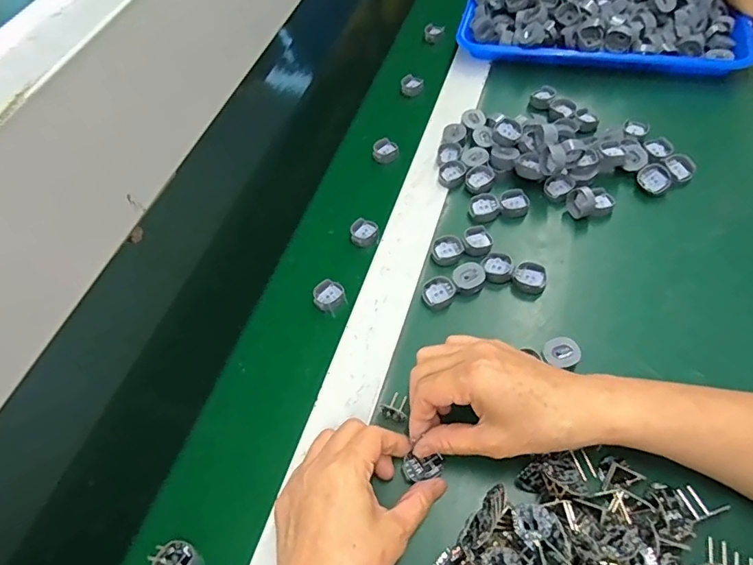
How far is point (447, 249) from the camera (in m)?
0.457
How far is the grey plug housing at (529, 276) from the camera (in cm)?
43.7
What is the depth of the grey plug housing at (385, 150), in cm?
56.1
